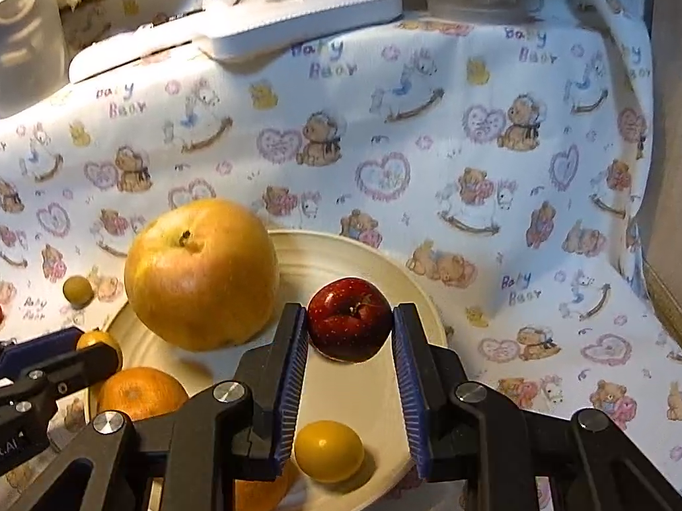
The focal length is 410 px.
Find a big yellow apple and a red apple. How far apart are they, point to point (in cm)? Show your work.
Big yellow apple: at (201, 267), depth: about 17.7 cm
Red apple: at (351, 317), depth: about 11.5 cm
Gap across the image: about 6.9 cm
Depth gap = 17.7 - 11.5 = 6.2 cm
Distance = sqrt(gap across the image^2 + depth gap^2) = sqrt(6.9^2 + 6.2^2) = 9.3 cm
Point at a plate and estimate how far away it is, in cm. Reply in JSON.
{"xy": [358, 395], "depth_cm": 19.2}
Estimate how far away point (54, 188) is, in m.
0.251
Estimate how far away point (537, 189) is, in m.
0.252
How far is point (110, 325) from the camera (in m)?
0.210
